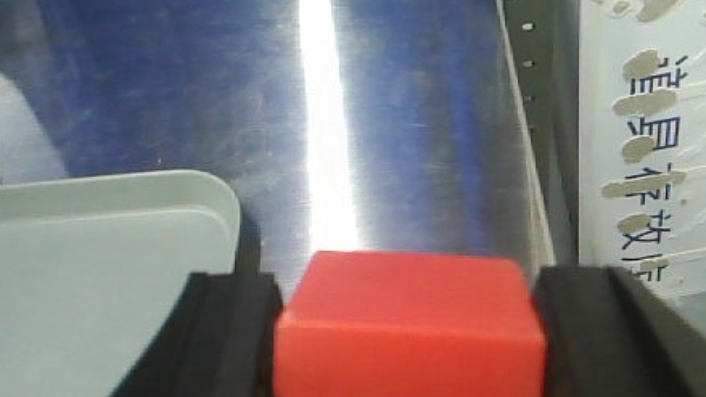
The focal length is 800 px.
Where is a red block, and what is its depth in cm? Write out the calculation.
Pixel: (409, 336)
Edge pixels: (272, 385), (542, 385)
Apparent span = 542 - 272 = 270 px
Real span ≈ 3.3 cm
Distance = focal length · real span / apparent span = 800 · 3.3 / 270 = 9.8 cm
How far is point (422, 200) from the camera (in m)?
0.350
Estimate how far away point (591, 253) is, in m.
1.080
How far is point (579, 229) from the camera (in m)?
1.049
